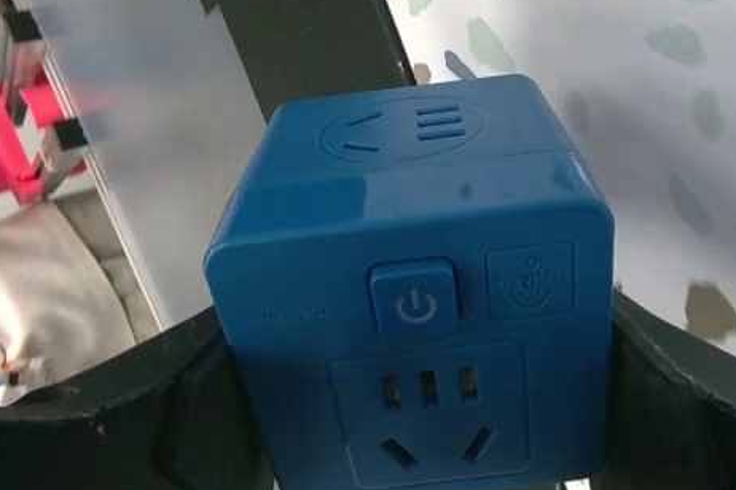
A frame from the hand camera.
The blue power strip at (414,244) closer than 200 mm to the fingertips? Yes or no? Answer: Yes.
